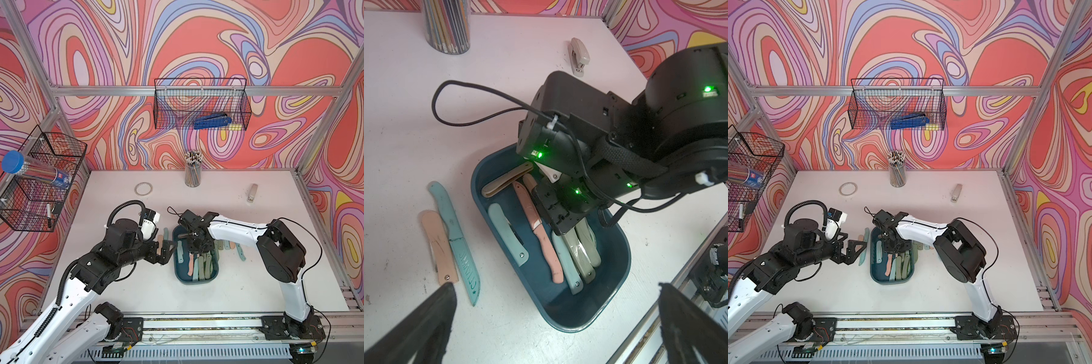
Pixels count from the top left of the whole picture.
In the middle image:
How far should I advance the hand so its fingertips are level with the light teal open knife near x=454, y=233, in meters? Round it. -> 0.15 m
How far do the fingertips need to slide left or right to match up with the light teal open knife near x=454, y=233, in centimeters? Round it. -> 14 cm left
